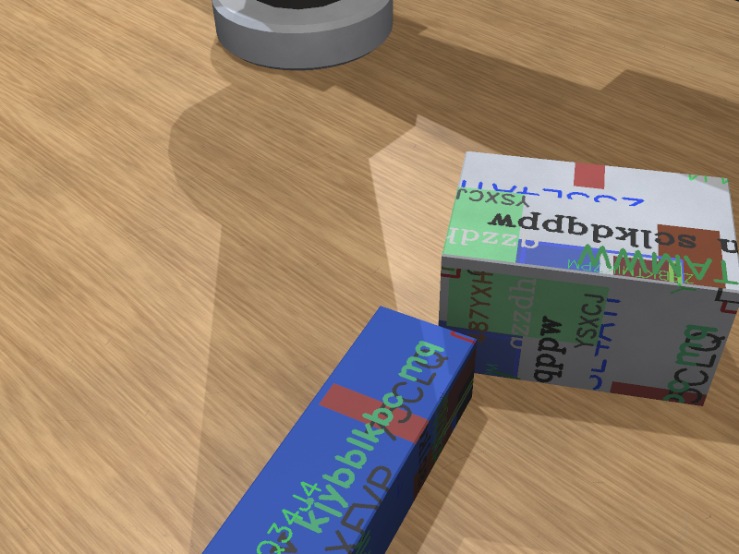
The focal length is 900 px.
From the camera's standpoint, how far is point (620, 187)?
412 millimetres

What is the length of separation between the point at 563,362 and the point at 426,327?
0.220 feet

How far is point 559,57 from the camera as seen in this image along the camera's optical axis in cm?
64.7

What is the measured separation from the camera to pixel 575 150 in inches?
22.09

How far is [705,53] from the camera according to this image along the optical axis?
0.647 meters

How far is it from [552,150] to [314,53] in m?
0.184

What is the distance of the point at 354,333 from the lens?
447mm

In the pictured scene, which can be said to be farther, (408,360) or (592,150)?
(592,150)

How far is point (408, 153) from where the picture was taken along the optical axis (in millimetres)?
562

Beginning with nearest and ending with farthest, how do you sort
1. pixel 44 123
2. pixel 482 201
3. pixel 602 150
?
pixel 482 201 → pixel 602 150 → pixel 44 123

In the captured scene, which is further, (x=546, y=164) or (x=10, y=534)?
(x=546, y=164)

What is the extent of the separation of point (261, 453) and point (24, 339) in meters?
0.144

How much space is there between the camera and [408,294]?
1.535 ft

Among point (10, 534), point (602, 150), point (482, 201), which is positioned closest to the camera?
point (10, 534)

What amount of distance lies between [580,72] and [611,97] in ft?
0.121

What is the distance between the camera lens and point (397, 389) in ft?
1.206

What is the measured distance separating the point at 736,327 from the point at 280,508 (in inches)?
9.94

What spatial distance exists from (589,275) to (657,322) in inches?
1.49

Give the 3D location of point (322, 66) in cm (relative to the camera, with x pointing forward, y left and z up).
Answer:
(63.6, 3.3, 14.9)

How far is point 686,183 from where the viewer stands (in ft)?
1.358

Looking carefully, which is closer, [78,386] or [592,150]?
[78,386]

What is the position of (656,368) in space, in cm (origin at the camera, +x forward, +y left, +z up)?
(39.9, -12.7, -4.1)

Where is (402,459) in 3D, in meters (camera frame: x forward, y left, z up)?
(0.342, -0.012, -0.069)
